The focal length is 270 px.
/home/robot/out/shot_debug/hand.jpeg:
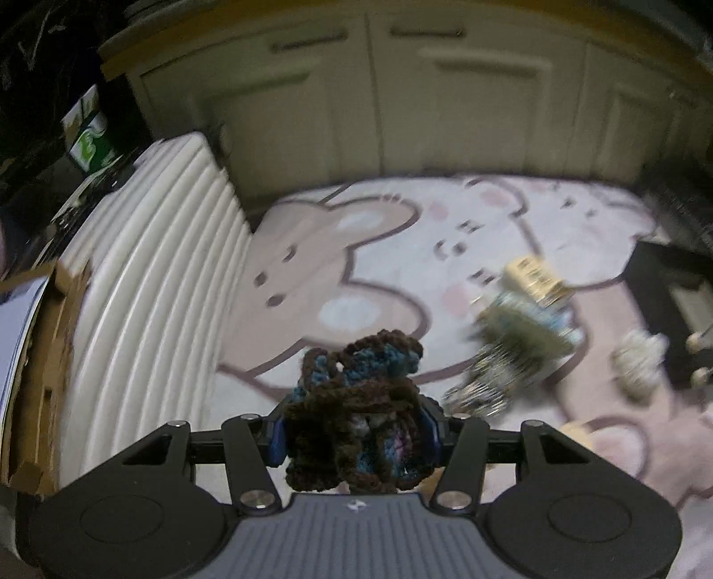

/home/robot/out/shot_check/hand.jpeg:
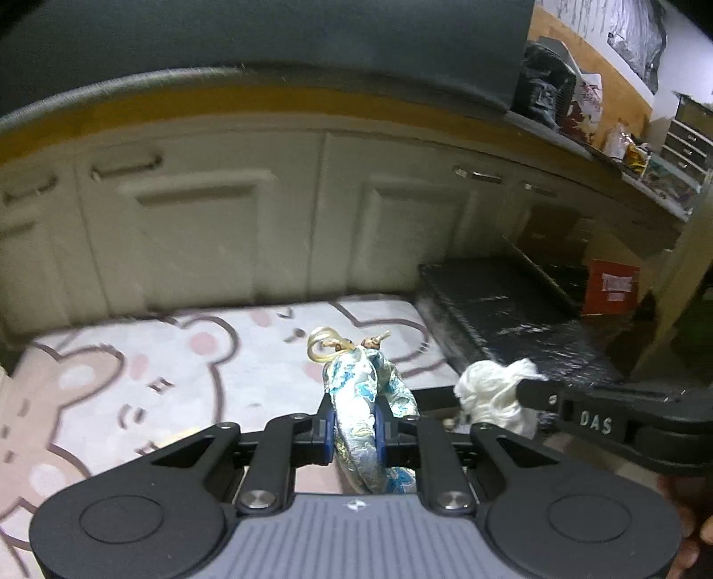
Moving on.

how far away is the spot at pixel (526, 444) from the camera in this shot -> ~6.9 centimeters
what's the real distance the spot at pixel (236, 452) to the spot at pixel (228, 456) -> ~0.6 centimeters
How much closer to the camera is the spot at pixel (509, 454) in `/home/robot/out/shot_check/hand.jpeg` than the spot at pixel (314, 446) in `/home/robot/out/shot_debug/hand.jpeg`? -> 2.7 centimeters
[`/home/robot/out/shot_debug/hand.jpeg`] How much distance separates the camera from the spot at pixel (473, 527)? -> ~4.2 centimeters
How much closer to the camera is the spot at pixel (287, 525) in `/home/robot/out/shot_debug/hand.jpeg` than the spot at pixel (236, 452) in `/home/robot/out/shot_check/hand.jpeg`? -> 3.0 centimeters
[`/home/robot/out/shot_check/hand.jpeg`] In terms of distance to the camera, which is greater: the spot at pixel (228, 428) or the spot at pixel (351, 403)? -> The spot at pixel (351, 403)
